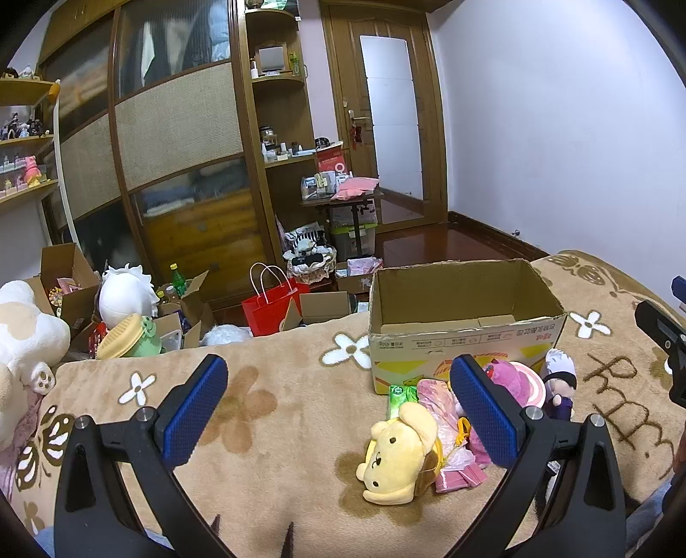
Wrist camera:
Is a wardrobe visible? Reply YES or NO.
YES
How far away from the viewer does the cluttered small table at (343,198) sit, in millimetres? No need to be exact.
1114
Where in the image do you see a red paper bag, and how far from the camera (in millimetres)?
(269,302), 843 millimeters
